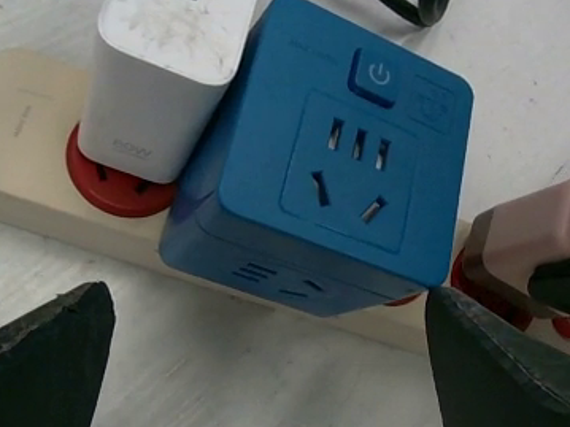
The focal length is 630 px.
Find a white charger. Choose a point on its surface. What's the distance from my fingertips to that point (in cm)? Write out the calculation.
Where the fingertips would meet: at (265, 300), depth ≈ 14.9 cm
White charger: at (178, 8), depth ≈ 13.9 cm
Forward = object depth - fingertip depth = 13.9 - 14.9 = -1.0 cm
Right of the fingertips ≈ -1.9 cm
Down from the fingertips ≈ -6.6 cm
Straight-line distance = √(forward² + right² + down²) = √((-1.0)² + (-1.9)² + (-6.6)²) = 6.9 cm
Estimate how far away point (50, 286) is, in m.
0.20
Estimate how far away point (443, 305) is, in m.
0.13
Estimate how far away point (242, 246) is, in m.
0.15
